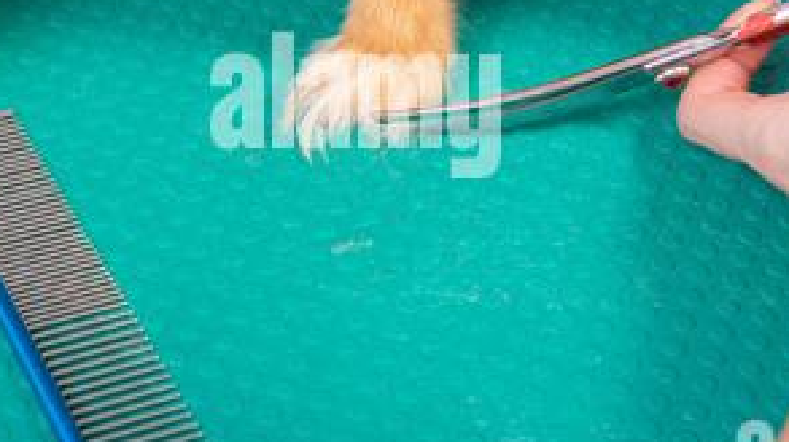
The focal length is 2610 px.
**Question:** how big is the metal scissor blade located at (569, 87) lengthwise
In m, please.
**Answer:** Best guess, 0.135 m.

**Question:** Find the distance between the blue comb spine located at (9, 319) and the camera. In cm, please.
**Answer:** Its depth is about 91.1 cm.

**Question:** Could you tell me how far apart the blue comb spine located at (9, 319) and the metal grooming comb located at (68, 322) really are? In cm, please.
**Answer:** roughly 2.1 cm

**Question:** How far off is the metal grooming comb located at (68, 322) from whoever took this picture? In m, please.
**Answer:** The depth is 0.918 m.

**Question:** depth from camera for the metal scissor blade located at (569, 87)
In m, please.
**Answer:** That's 0.985 m.

